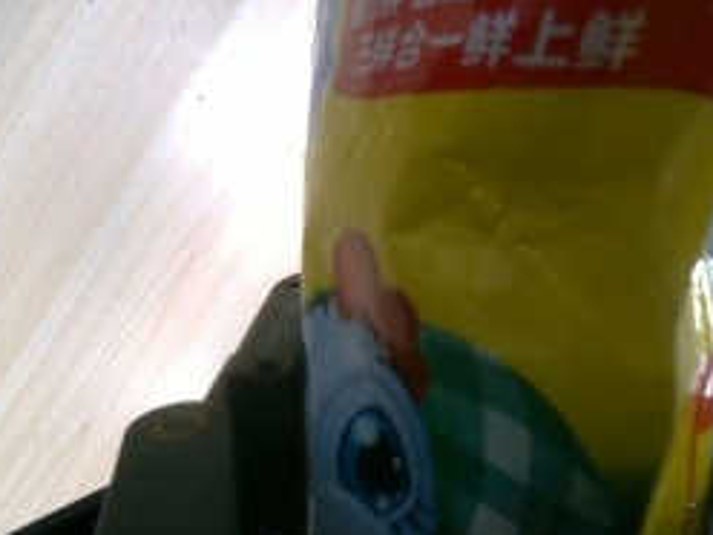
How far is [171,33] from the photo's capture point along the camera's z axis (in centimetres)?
22.3

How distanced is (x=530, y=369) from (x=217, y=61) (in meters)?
0.226

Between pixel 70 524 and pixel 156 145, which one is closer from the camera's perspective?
pixel 70 524

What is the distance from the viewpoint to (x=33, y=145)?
0.667 ft

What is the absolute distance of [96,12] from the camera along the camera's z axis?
0.641 feet

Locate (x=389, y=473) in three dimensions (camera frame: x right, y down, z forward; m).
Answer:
(0.004, 0.021, 0.064)

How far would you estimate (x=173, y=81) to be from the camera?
0.782 feet

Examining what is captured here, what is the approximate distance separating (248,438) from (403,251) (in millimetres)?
31

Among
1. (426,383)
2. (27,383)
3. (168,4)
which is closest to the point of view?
(426,383)

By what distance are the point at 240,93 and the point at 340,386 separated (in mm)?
229

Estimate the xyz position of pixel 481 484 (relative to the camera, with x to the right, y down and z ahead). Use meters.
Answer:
(0.012, 0.021, 0.059)

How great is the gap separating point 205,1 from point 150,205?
0.086m

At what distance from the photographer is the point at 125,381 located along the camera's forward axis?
32.9cm

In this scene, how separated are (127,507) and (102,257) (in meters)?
0.220

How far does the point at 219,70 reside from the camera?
0.256 m

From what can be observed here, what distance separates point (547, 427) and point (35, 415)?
0.922 feet

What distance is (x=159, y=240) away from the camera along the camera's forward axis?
0.287 meters

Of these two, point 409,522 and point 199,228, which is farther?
point 199,228

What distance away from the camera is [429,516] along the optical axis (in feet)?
0.204

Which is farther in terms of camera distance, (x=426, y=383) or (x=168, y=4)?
(x=168, y=4)

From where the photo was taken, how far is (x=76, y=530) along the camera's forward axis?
0.225ft

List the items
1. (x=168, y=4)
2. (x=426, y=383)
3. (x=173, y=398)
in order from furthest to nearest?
(x=173, y=398) → (x=168, y=4) → (x=426, y=383)

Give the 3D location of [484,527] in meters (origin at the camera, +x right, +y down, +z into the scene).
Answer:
(0.013, 0.025, 0.060)
